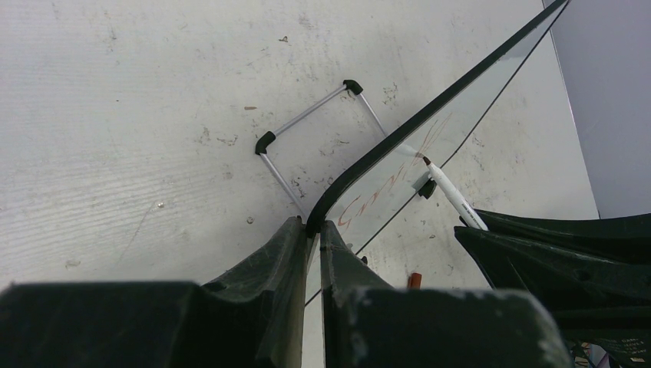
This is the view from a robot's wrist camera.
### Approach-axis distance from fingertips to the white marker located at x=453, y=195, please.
7.2 centimeters forward.

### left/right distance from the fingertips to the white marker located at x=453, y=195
Should be 10.1 centimeters to the right.

